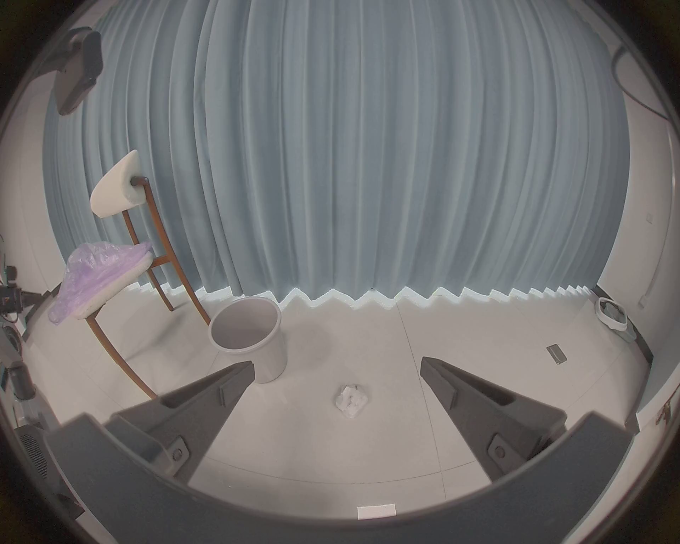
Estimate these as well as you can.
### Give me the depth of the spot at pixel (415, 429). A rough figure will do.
16in.

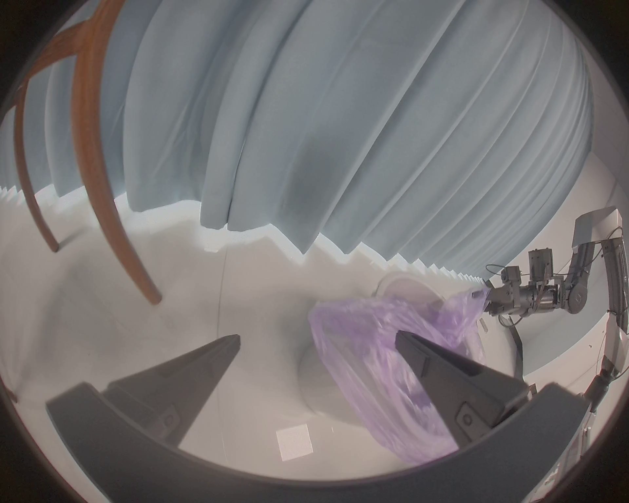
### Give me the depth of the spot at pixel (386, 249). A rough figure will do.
25in.

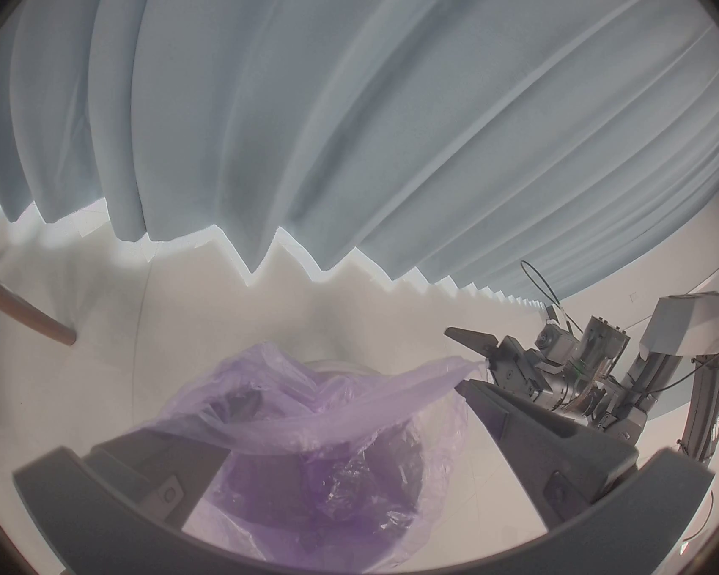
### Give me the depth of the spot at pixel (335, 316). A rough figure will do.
20in.

